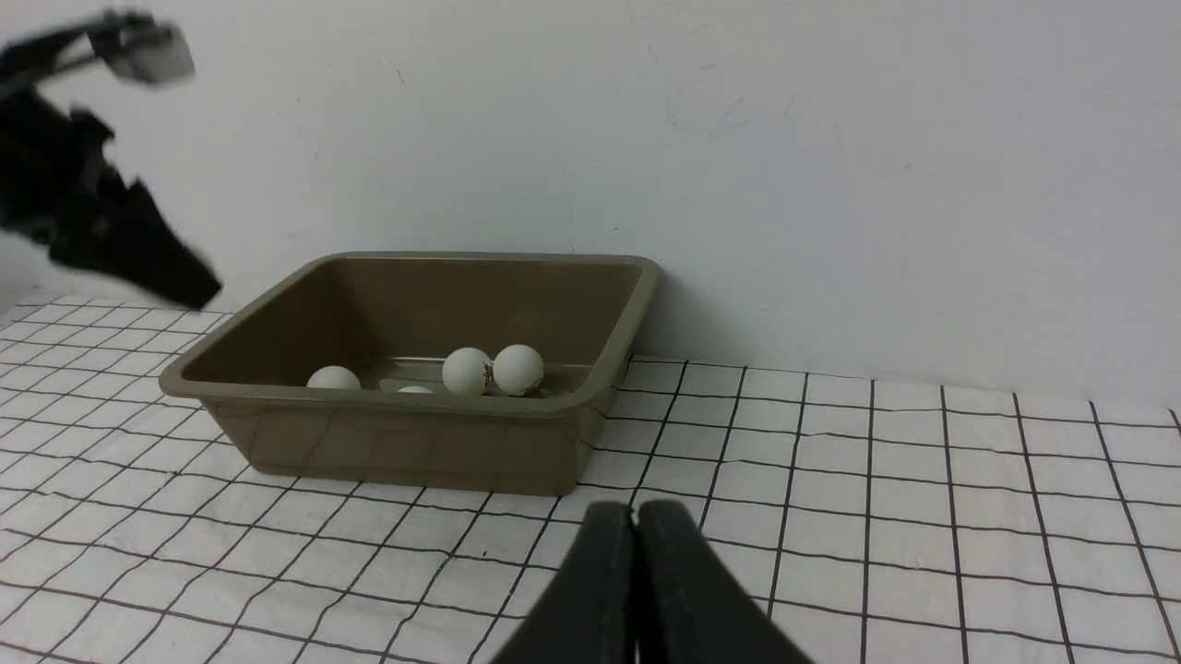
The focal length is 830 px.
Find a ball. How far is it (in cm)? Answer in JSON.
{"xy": [518, 367], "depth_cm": 63.8}
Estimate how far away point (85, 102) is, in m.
0.792
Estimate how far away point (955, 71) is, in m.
0.517
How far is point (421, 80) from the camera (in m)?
0.655
